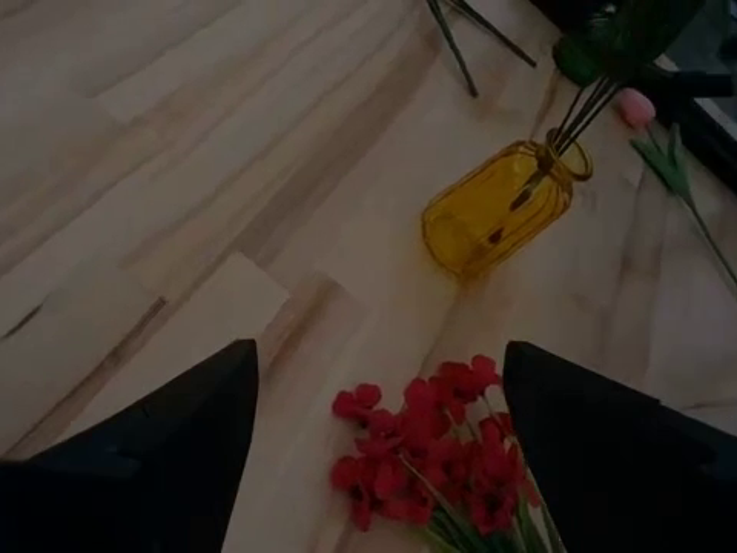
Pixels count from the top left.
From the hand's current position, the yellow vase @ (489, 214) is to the right.
